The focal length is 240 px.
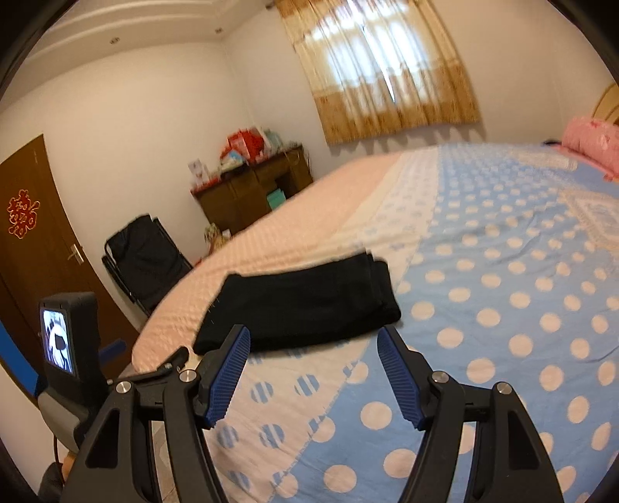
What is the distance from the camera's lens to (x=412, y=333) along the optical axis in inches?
9.53

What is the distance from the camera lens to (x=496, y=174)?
0.522 metres

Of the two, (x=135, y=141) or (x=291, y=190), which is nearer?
(x=135, y=141)

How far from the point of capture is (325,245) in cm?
49.0

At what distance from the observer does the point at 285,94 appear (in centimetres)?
204.4

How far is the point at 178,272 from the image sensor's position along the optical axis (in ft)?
5.276

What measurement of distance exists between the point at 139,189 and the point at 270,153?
1263 mm

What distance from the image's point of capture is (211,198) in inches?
73.85

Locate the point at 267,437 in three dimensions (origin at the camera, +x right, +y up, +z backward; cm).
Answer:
(-4.3, -17.2, -19.2)

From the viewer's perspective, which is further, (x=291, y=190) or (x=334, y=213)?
(x=291, y=190)

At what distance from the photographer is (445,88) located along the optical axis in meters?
1.289

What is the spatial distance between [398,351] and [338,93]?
7.805 feet

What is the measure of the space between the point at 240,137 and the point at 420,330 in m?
2.411

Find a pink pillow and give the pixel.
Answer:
[592,143]

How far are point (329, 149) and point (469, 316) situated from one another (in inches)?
93.56

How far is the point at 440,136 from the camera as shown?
162.7 centimetres

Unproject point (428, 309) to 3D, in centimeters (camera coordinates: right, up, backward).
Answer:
(14.3, -5.2, -26.1)

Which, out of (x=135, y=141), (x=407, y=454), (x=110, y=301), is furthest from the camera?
(x=135, y=141)
